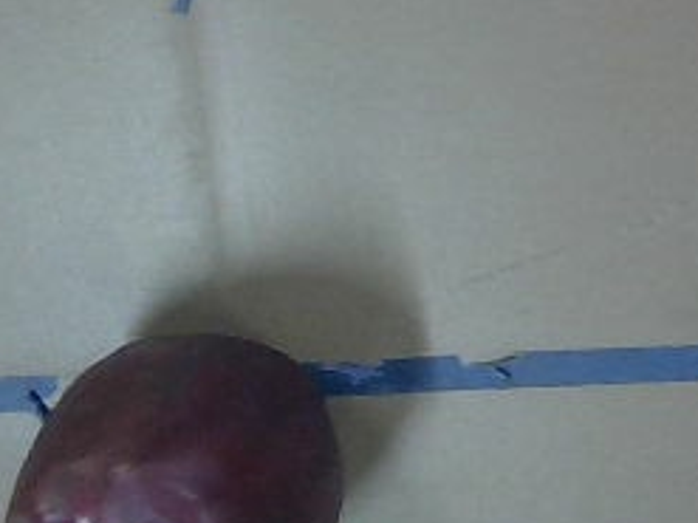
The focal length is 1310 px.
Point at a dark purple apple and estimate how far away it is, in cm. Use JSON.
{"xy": [182, 473], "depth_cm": 27.9}
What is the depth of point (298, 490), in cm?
29.6
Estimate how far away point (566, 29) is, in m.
0.314
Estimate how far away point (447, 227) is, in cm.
32.9
